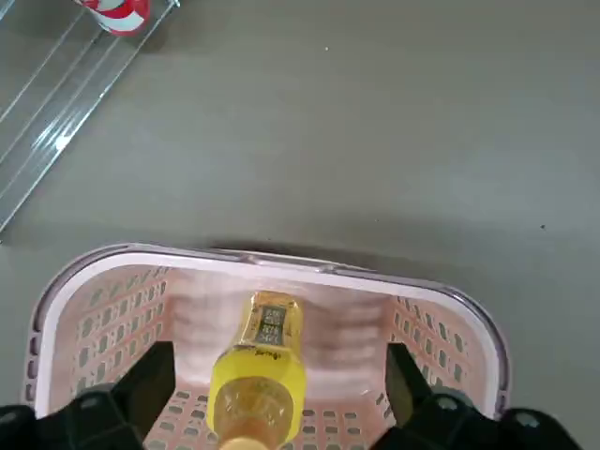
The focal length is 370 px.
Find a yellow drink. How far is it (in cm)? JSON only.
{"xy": [260, 371], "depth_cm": 22.0}
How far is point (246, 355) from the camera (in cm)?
23.0
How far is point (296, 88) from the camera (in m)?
0.377
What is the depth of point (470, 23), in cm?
37.6
